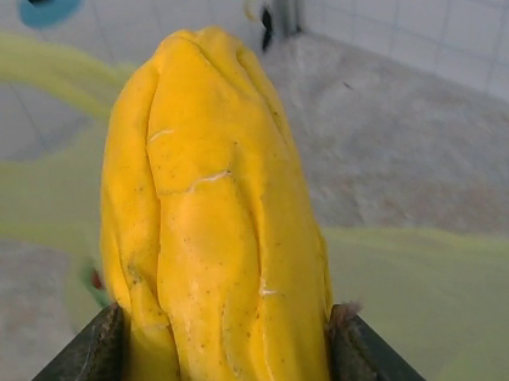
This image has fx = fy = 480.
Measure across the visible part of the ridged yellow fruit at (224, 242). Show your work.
Physical size: about 4.3 cm
Edge pixels: (103, 252), (320, 235)
Size in the image = sqrt((320 - 103)^2 + (252 - 235)^2) = 218 px
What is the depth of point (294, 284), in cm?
8.1
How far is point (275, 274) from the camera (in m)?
0.080
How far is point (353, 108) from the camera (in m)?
0.628
